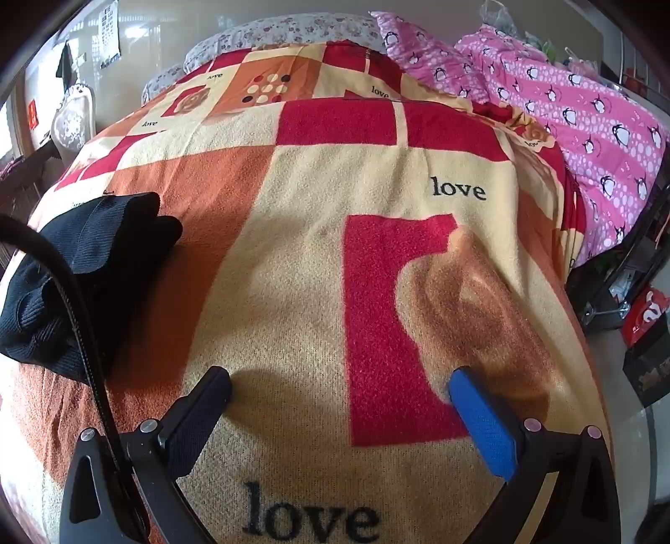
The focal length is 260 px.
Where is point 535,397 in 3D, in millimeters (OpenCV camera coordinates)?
(102, 52, 96)

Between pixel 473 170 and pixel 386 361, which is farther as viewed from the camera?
pixel 473 170

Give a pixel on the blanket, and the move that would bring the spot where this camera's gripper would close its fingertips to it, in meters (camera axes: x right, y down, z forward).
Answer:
[335,176], offset (-0.002, -0.143, 0.082)

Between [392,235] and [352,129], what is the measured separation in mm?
142

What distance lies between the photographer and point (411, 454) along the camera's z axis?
0.088 metres

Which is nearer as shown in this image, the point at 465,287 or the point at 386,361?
the point at 386,361

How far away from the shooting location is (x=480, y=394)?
0.082m

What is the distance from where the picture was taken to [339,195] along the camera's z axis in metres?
0.201

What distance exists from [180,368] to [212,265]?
0.239 ft

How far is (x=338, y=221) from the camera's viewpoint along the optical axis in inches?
7.23

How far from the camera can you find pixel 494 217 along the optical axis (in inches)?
6.78

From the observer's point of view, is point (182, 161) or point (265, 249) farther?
point (182, 161)

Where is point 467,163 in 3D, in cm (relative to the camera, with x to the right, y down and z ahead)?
(13.1, -13.4, 20.9)

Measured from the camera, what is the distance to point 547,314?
0.425 feet

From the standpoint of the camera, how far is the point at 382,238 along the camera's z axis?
173 millimetres

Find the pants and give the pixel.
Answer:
(80, 272)

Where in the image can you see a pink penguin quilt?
(578,121)

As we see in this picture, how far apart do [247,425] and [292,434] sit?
2.0 cm

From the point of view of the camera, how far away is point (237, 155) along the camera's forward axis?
0.732 feet

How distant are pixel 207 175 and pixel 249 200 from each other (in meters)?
0.073
